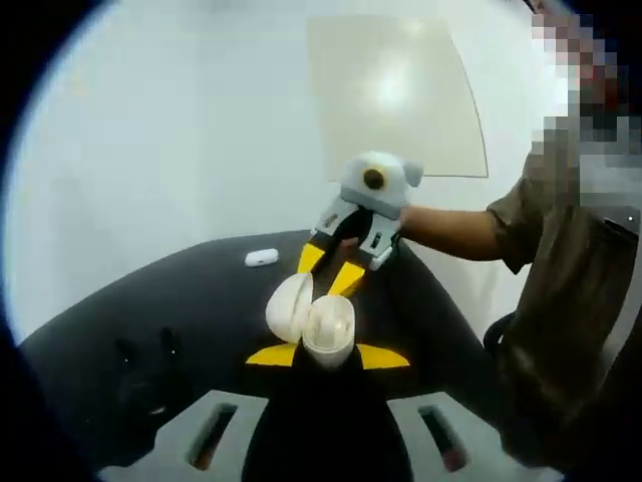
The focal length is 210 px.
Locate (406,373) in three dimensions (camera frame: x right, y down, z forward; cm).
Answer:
(3.1, 5.1, 7.1)

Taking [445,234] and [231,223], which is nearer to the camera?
[445,234]

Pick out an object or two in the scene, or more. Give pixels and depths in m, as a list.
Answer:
- open white egg-shaped charging case (313, 318): 0.114 m
- round black table (201, 301): 0.229 m

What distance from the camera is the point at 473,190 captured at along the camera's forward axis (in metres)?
0.61

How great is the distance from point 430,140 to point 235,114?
2.291ft

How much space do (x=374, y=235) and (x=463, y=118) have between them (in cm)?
68.9

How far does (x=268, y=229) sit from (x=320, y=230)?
0.54 meters

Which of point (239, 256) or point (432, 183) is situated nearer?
point (239, 256)

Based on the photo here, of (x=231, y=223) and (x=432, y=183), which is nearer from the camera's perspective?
(x=432, y=183)

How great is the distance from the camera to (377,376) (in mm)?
72

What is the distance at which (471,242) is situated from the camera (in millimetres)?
280

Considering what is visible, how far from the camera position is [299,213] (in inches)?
27.42

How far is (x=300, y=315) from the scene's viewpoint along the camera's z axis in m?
0.11

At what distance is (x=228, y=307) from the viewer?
0.21 metres

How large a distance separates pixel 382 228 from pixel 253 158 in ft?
1.99

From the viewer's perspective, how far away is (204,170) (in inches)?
26.88

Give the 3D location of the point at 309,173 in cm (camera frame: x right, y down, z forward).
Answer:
(-6.4, -24.1, 65.9)

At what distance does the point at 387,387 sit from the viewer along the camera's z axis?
6.5 centimetres
